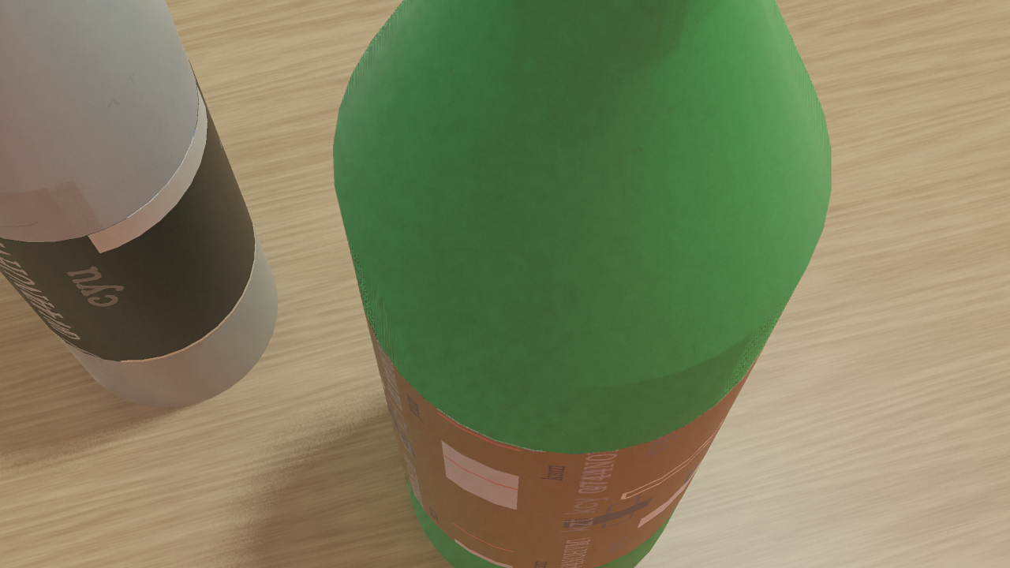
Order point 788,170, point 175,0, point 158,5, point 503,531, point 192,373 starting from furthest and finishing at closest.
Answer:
point 175,0, point 192,373, point 503,531, point 158,5, point 788,170

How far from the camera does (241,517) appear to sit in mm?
373

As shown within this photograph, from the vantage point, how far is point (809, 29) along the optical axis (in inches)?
17.06

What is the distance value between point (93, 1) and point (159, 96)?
0.03 m

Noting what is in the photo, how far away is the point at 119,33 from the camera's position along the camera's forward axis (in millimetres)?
251

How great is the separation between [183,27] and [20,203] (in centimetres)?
18.4

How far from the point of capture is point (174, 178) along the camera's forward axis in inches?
11.22

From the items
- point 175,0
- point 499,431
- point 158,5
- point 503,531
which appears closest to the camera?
point 499,431

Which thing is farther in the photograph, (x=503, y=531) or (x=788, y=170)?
(x=503, y=531)

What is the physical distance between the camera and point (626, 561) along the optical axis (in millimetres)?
343

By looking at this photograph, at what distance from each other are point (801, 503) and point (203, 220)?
0.593 feet

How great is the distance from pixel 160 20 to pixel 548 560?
0.15m

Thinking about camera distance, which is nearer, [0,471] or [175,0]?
[0,471]

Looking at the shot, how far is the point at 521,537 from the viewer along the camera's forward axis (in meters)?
0.29

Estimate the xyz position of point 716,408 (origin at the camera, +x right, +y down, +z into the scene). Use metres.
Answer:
(0.036, 0.021, 0.232)

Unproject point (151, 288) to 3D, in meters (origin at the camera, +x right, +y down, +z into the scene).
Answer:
(-0.081, 0.001, 0.311)

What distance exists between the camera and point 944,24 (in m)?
0.43

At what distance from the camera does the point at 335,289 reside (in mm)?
398

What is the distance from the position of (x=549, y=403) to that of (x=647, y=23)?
7.1 cm

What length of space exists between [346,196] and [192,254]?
12.3 cm

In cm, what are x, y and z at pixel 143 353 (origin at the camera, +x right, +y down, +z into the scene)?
(-9.1, 1.7, 34.2)

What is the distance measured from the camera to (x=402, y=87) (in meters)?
0.18
